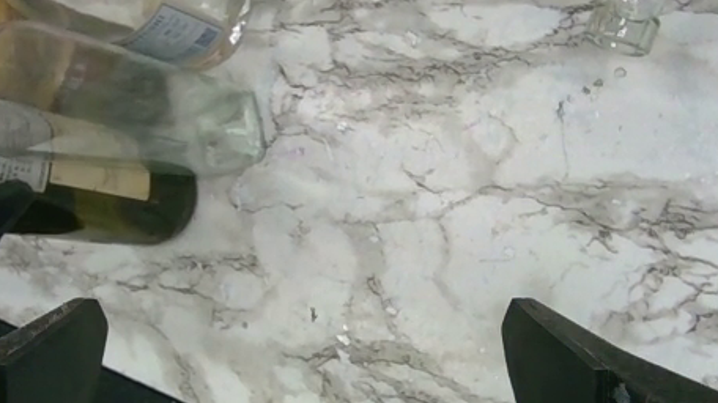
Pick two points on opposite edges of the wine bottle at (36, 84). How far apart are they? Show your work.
Physical size ≈ 6.4 cm
Edge pixels: (30, 154), (42, 24)
Apparent size = √((42 - 30)² + (154 - 24)²) = 131 px
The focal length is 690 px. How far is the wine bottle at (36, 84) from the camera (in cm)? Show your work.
Depth = focal length · physical size / apparent size = 690 · 6.4 / 131 = 33.7 cm
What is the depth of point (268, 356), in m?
0.459
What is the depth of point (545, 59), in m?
0.379
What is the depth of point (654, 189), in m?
0.356
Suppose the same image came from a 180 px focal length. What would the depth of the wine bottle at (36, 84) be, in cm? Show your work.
Depth = focal length · physical size / apparent size = 180 · 6.4 / 131 = 8.8 cm
